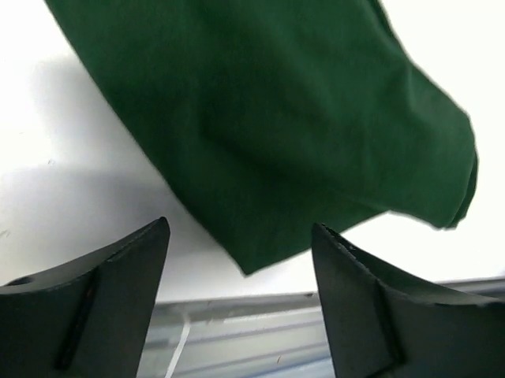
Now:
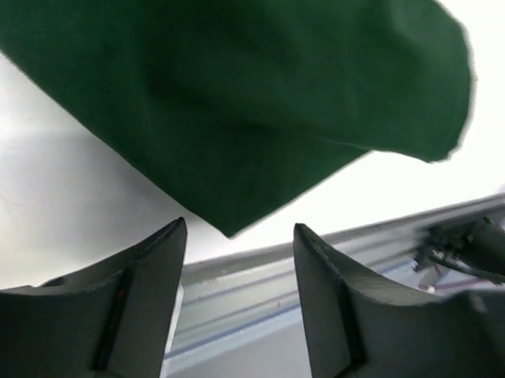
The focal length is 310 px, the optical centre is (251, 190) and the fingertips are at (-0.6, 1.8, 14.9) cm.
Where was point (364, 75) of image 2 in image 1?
[379, 142]
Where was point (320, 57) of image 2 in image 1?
[343, 124]
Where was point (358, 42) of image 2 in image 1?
[375, 115]
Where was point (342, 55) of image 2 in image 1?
[362, 124]
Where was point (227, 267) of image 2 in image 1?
[235, 309]
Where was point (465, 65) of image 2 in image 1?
[471, 146]
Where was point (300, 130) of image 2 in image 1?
[321, 183]
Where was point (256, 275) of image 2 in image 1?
[262, 323]
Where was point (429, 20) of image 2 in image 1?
[435, 105]
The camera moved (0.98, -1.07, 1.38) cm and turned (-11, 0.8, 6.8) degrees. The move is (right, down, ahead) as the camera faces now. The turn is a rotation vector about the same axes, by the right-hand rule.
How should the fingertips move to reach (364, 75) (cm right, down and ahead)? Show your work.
Match in image 1: (379, 142)
Lens distortion: small
Corrected for the turn = (379, 142) rotated by (11, -0.8, -6.8) degrees = (370, 63)
Shift in y = 63 − 75 = -12 px
Pixels from centre = 63 − 190 = -127 px
Depth = (focal length × move down − pixels from centre × move ahead) / shift = (310 × (-1.07) − (-127) × 1.38) / (-12) = (-331.7 − (-175.26)) / (-12) = -156.44 / (-12) = 13.0 cm
Right of the camera = (x − centre x) × depth / focal length = (364 − 251) × 13.0 / 310 = 4.7 cm
Down from the camera = (y − centre y) × depth / focal length = (75 − 190) × 13.0 / 310 = -4.8 cm
Offset = (right, down, depth) − fingertips = (4.7, -4.8, 13.0) − (-0.6, 1.8, 14.9) = (5.3, -6.6, -1.9) cm
Would the fingertips close on that exact spot? no
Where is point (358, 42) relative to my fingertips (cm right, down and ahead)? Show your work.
Match in image 1: (375, 115)
Lens distortion: small
Corrected for the turn = (375, 115) rotated by (11, -0.8, -6.8) degrees = (365, 33)
Shift in y = 33 − 42 = -9 px, too small to triangulate
Depth by eye ≈ 13.3 cm
Right of the camera ≈ 4.7 cm
Down from the camera ≈ -6.5 cm
Offset = (right, down, depth) − fingertips = (4.7, -6.5, 13.3) − (-0.6, 1.8, 14.9) = (5.3, -8.3, -1.6) cm
Would the fingertips close on that exact spot? no
